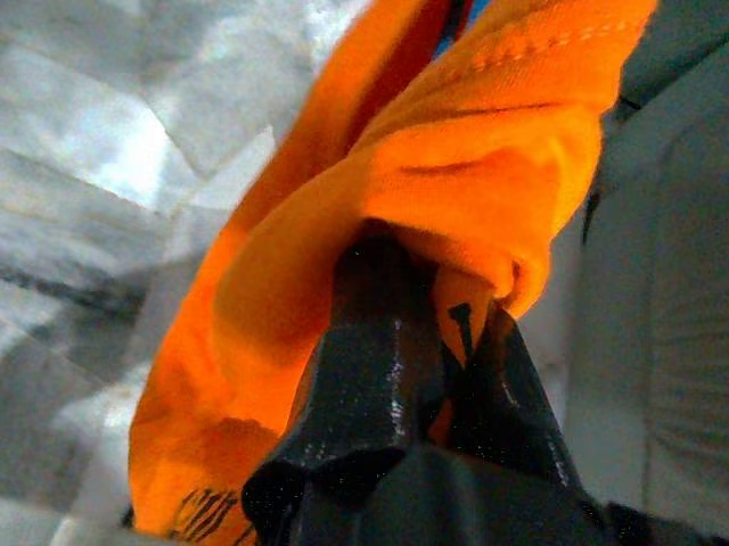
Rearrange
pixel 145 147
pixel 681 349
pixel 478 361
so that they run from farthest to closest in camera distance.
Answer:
1. pixel 145 147
2. pixel 681 349
3. pixel 478 361

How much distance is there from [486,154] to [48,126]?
76.0 cm

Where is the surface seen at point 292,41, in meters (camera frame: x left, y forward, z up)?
(0.131, 0.814, 0.404)

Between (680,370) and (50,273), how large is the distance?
75.0cm

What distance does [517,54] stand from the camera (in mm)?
73

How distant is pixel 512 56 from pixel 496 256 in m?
0.03

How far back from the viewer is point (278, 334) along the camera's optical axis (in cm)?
8.8

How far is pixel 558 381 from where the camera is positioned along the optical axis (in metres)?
0.68

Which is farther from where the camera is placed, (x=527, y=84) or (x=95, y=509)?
(x=95, y=509)

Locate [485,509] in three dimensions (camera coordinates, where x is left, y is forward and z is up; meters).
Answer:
(-0.016, 0.060, -0.032)

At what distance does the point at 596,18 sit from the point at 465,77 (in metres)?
0.02

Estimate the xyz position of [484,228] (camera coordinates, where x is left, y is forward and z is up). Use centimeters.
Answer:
(-1.8, 6.9, 0.6)

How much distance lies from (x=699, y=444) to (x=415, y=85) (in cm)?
50.8

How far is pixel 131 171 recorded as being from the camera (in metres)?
0.66

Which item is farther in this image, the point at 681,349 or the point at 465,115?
the point at 681,349

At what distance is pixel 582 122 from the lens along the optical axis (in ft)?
0.25

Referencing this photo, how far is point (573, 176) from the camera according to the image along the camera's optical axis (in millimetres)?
81

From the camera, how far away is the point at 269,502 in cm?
6.7

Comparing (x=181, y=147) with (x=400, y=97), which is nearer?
(x=400, y=97)

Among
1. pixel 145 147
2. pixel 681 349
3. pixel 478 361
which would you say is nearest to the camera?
pixel 478 361

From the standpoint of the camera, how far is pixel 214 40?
0.76 m

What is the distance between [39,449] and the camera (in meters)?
0.54

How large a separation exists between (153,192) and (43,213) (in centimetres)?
13.9
